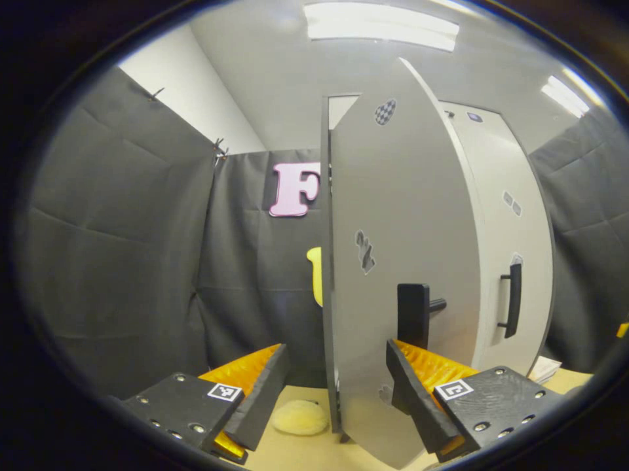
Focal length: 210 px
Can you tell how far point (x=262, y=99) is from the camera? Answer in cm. Around 120.6 centimetres.
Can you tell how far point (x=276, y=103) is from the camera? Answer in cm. Around 126.4 centimetres.
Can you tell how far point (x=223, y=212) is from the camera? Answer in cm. Around 72.6 centimetres.
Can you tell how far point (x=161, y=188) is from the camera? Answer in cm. Around 50.5 centimetres.
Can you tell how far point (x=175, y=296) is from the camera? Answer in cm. Around 55.3 centimetres.
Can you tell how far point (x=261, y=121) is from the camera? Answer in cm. Around 148.2 centimetres.
